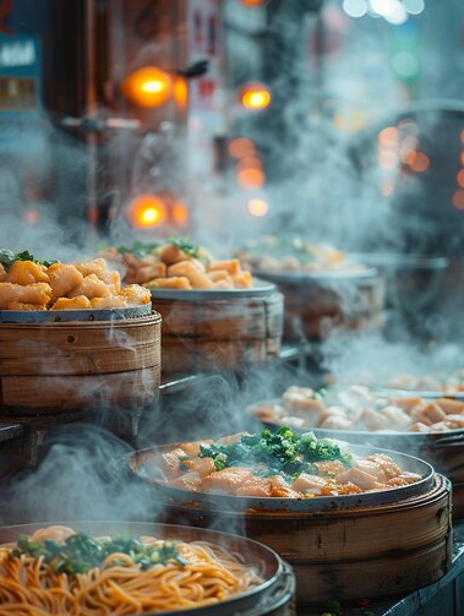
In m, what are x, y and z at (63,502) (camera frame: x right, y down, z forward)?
(-0.70, 0.81, 4.17)

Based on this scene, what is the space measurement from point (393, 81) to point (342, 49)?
17.8ft

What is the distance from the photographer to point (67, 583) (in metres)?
3.15

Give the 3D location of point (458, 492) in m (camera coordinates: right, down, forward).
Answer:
(1.19, 0.97, 5.27)

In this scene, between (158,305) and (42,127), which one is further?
(42,127)

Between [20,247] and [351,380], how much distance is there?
2709mm

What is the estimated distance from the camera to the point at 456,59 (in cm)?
2621

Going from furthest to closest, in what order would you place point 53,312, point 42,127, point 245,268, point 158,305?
point 42,127 → point 245,268 → point 158,305 → point 53,312

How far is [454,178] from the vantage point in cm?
2405

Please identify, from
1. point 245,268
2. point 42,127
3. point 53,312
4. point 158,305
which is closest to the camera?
point 53,312

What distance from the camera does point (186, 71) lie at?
999cm

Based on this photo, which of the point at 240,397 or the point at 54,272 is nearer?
the point at 54,272

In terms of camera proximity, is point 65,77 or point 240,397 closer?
point 240,397

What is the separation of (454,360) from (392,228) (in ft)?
10.3

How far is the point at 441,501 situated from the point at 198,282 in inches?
69.4

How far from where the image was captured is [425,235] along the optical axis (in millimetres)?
10893

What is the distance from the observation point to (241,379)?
559 cm

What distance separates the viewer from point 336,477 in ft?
14.1

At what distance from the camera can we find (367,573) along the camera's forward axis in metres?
3.99

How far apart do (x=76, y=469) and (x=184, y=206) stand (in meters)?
7.31

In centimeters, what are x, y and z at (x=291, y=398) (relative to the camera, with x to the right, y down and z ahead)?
(34, 52, 575)

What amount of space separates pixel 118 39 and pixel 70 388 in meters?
7.77

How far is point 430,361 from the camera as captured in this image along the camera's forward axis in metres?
8.04
